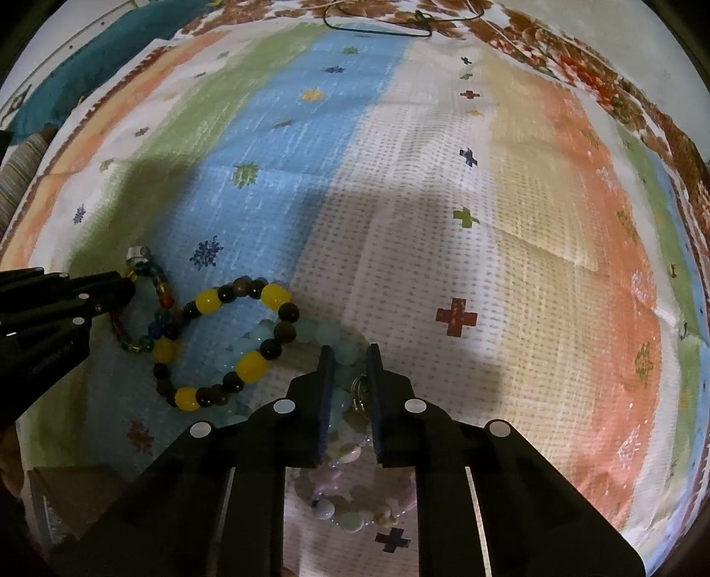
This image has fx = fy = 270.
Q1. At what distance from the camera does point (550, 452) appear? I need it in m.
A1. 0.101 meters

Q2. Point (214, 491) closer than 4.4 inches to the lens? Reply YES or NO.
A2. YES

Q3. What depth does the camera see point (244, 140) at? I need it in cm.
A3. 17.3 centimeters

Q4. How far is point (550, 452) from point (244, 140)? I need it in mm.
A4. 288 millimeters

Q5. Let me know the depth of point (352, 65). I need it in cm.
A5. 21.9 centimeters

